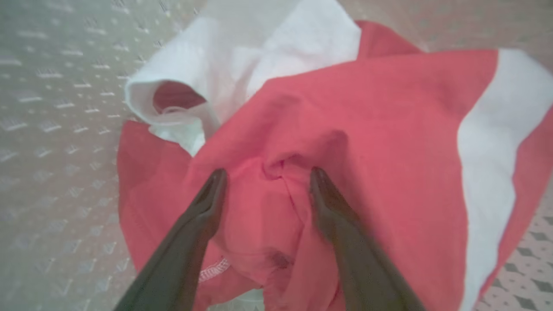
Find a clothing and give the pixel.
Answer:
(389, 130)

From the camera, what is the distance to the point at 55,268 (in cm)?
17.6

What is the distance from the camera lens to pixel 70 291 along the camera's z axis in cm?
18.0
